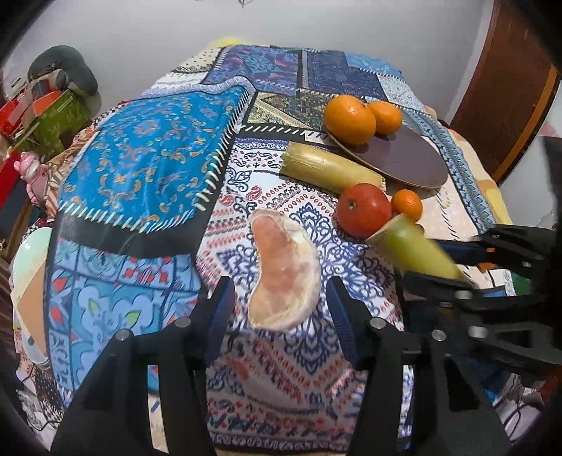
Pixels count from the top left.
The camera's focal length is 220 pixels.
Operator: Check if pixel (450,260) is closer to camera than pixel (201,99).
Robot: Yes
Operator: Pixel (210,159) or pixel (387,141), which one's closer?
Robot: Pixel (210,159)
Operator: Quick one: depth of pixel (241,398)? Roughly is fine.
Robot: Approx. 108mm
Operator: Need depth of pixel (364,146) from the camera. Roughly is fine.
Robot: Approx. 261mm
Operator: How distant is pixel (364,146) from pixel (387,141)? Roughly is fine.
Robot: Approx. 60mm
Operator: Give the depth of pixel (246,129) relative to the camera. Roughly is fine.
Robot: Approx. 259mm
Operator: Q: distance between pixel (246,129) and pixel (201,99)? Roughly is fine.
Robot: Approx. 105mm
